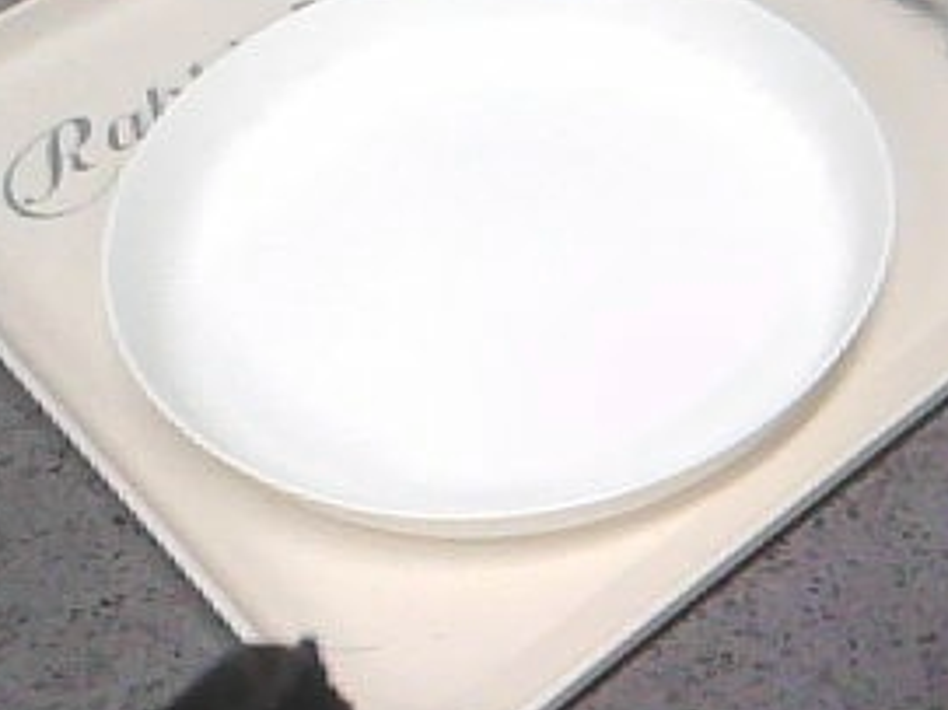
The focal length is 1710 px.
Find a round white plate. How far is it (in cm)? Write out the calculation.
Position in the image: (498, 239)
Opposite edges: (105, 267), (891, 224)
Span in the image = sqrt((891 - 105)**2 + (267 - 224)**2) = 787 px
Physical span ~ 18.1 cm
Depth = focal length * physical span / span in the image = 1710 * 18.1 / 787 = 39.3 cm
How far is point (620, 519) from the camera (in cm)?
36.3
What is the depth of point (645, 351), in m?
0.39
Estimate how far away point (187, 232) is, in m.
0.41
